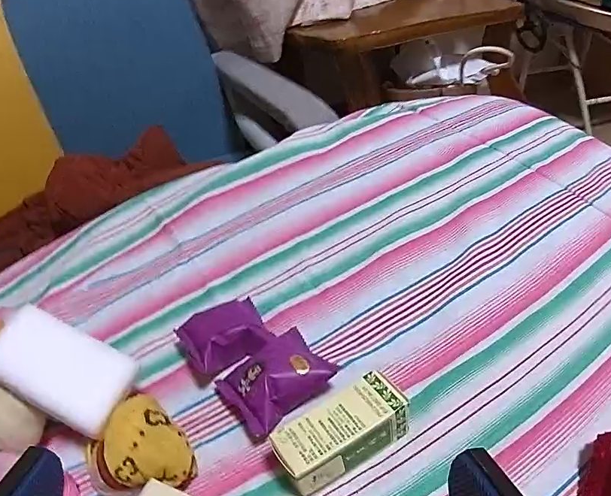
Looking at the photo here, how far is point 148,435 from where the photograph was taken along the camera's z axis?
0.721ft

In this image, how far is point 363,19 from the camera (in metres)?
0.91

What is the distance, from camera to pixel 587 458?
20.0cm

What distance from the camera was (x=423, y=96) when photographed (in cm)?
90.3

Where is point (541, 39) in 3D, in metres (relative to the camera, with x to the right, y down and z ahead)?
(0.775, -0.700, 1.268)

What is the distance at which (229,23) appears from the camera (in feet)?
3.11

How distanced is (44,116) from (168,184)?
1.821ft

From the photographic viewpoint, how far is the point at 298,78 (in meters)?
0.99

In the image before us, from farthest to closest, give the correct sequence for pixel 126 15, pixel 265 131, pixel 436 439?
pixel 265 131 > pixel 126 15 > pixel 436 439

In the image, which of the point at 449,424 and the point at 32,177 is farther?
the point at 32,177

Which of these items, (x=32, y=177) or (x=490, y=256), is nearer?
(x=490, y=256)

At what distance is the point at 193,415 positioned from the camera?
0.911ft

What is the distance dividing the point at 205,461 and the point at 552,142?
0.46 meters

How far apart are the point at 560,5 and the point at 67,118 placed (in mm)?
1403

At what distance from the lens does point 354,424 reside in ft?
0.72

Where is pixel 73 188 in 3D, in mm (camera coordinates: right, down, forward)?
(-270, -78, 499)

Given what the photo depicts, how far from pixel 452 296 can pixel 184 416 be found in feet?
0.65
